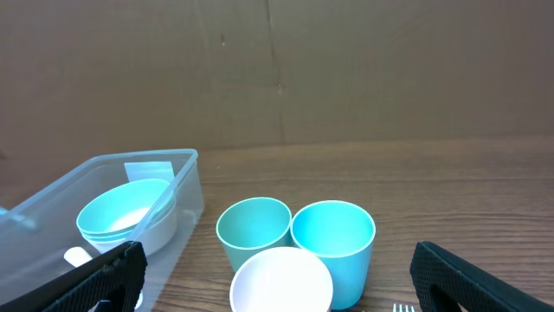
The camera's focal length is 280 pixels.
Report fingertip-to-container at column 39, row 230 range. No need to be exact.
Distance is 39 centimetres.
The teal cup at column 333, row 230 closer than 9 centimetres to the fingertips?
no
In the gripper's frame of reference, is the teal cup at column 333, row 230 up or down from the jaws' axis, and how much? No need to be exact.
It's 12 centimetres down.
